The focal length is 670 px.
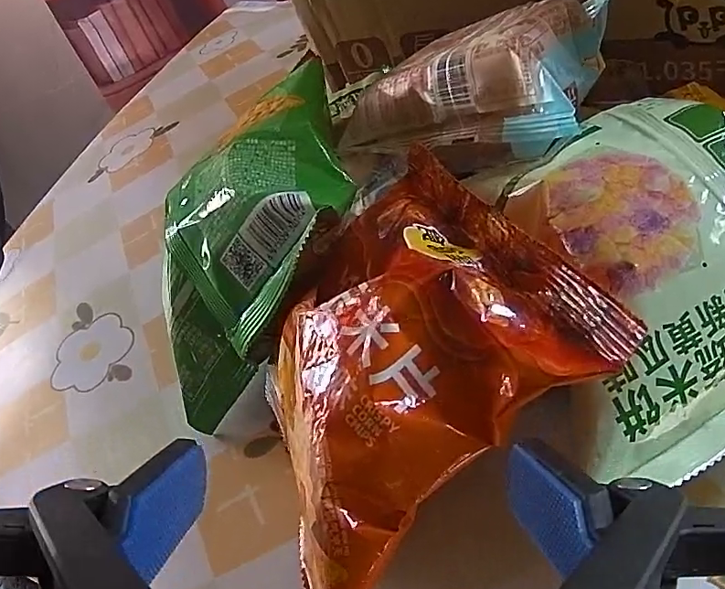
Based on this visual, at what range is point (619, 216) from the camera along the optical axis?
187 mm

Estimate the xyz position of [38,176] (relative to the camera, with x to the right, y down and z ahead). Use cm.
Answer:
(-67.0, -24.2, 128.5)

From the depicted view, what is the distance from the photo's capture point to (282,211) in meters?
0.227

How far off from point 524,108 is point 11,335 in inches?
13.71

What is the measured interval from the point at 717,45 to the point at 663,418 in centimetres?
23.0

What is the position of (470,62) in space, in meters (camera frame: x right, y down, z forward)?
(0.040, -0.085, 0.238)

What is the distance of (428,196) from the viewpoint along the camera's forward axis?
23.2cm

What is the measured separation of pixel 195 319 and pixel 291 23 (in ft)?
1.387

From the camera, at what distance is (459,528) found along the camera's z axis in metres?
0.218

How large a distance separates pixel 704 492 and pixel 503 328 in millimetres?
94

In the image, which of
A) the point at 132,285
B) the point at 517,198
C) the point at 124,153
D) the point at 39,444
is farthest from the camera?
the point at 124,153

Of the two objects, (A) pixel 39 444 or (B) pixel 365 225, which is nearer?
(B) pixel 365 225

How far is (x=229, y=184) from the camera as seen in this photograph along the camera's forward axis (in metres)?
0.246

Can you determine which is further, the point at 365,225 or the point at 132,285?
the point at 132,285

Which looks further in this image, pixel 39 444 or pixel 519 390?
pixel 39 444

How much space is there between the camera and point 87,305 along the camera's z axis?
39.3 cm

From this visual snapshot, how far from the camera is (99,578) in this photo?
6.7 cm

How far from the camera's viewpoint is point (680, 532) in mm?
80

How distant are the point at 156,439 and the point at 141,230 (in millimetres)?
178

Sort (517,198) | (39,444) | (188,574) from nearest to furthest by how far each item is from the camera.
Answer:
1. (517,198)
2. (188,574)
3. (39,444)

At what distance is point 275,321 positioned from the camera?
24.1cm

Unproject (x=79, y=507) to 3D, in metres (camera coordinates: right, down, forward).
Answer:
(-0.039, 0.030, 0.085)

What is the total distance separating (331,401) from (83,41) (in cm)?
78.1
